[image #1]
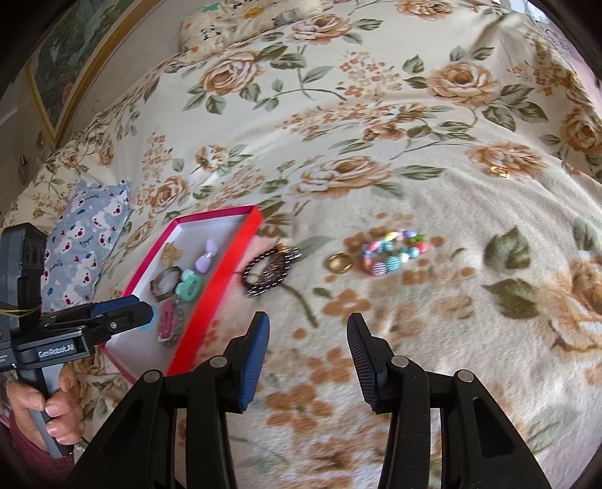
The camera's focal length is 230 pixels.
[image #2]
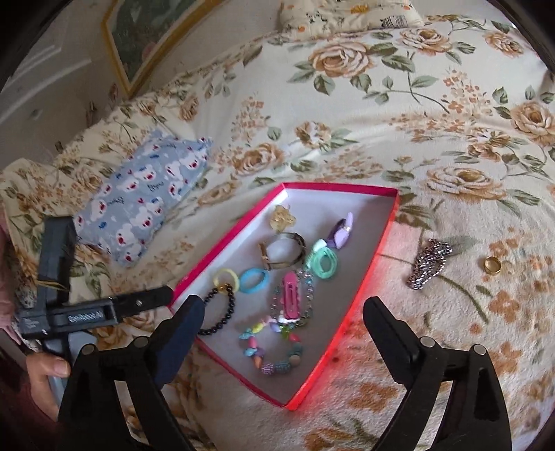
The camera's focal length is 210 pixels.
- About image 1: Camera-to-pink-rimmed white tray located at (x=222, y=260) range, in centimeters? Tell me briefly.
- Approximately 25.3 centimetres.
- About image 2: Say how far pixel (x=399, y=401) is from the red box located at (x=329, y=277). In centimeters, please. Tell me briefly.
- Looks like 14.2 centimetres.
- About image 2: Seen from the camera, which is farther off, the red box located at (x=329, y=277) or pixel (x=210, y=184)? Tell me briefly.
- Pixel (x=210, y=184) is farther.
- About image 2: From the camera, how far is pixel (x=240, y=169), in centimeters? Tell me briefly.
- It's about 61.0 centimetres away.
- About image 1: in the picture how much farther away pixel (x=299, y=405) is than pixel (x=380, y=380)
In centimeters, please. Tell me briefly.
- By about 6.4 centimetres.
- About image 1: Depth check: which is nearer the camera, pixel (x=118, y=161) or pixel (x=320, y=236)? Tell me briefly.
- Pretty sure it's pixel (x=320, y=236).
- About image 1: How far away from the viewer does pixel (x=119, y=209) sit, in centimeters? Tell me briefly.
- Roughly 60.5 centimetres.
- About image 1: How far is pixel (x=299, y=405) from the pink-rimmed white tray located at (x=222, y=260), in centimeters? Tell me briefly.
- roughly 17.8 centimetres
